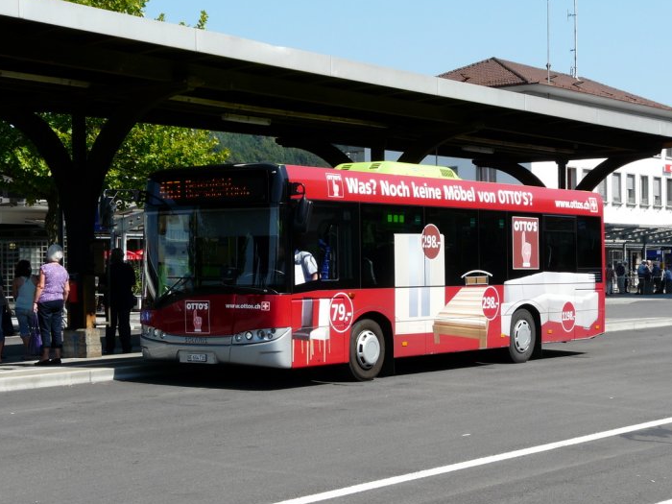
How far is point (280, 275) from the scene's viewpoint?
1431 centimetres

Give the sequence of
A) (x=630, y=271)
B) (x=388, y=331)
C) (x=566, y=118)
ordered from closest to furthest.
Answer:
(x=388, y=331) → (x=566, y=118) → (x=630, y=271)

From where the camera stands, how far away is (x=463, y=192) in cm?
1751

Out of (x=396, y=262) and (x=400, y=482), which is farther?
(x=396, y=262)

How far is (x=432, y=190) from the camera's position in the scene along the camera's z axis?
664 inches

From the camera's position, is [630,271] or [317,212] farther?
[630,271]

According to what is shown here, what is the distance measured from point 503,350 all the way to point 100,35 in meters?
8.85

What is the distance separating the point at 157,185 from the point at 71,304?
11.2ft

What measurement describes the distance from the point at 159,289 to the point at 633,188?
215 feet

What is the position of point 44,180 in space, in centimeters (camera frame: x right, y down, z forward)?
(-887, -219, 3425)

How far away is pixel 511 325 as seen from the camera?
60.9ft

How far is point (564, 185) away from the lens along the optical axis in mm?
27903

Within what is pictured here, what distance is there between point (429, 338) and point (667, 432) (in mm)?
6540

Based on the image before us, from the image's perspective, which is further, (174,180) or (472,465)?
(174,180)

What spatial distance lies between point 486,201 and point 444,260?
4.89ft

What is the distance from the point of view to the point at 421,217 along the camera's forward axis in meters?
16.6

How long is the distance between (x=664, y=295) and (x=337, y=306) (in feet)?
148

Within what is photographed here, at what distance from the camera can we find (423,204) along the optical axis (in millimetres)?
16669

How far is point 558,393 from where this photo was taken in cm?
1387

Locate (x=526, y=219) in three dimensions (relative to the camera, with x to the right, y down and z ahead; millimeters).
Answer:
(3204, -549, 18820)

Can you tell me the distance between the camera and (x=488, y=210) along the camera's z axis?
1794 cm

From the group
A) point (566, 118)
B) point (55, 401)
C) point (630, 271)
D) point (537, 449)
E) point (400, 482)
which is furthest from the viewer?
point (630, 271)

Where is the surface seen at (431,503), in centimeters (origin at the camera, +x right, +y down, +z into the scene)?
(62, 163, 722)
